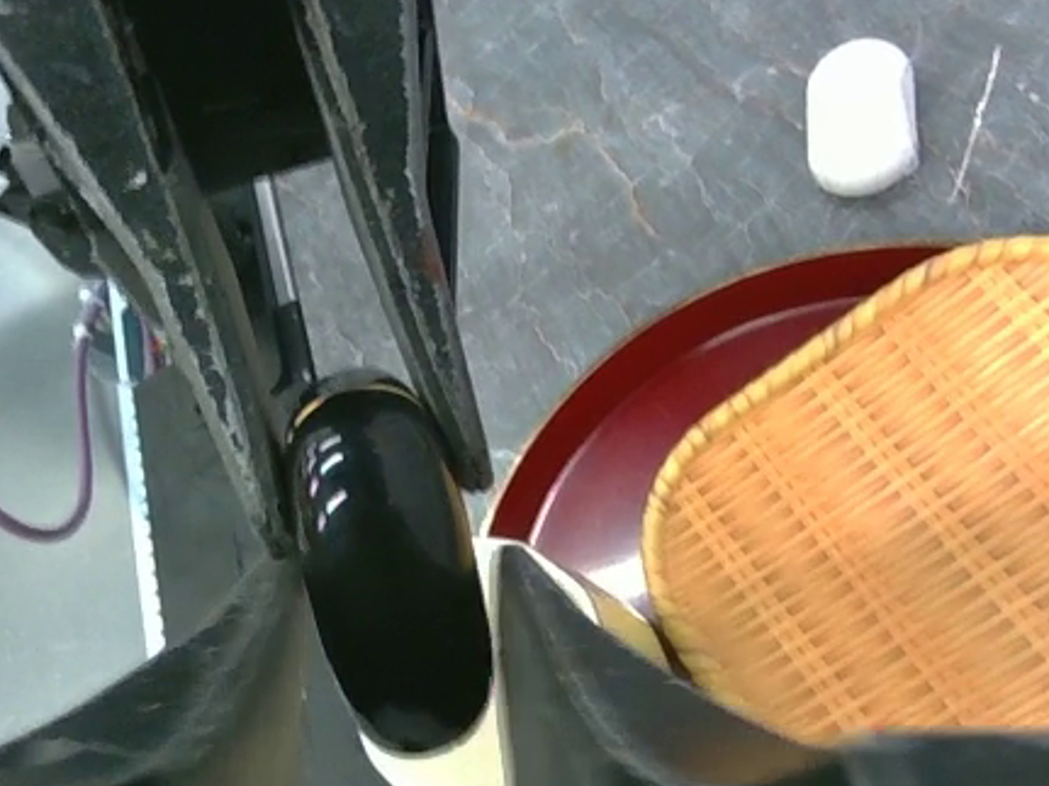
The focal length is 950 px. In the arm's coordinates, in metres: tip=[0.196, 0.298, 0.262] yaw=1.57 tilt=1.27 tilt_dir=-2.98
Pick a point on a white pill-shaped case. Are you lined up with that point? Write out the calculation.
White pill-shaped case: at (862, 113)
Going straight down, the gripper lands at: (401, 567)
Offset right in the picture ≈ 0.089 m
Offset up in the picture ≈ 0.216 m
Picture right, in the arm's axes = (cos(yaw), sin(yaw)) = (cos(1.57), sin(1.57)) = (0.001, 1.000)
Picture up, in the arm's axes = (-sin(yaw), cos(yaw)) = (-1.000, 0.001)
Move = offset right × picture right + offset up × picture up = 0.089 × (0.001, 1.000) + 0.216 × (-1.000, 0.001) = (-0.216, 0.089) m
Goal = tip + move = (0.196, 0.298) + (-0.216, 0.089) = (-0.020, 0.387) m
Distance to move = √((-0.216)² + 0.089²) = 0.234 m
Lined up (within 0.02 m)? 0.234 ≥ 0.02, so no
